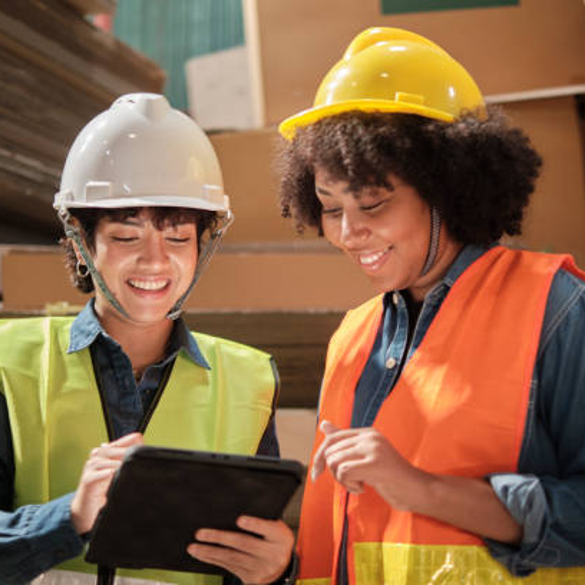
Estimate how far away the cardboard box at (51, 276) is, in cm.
313.9
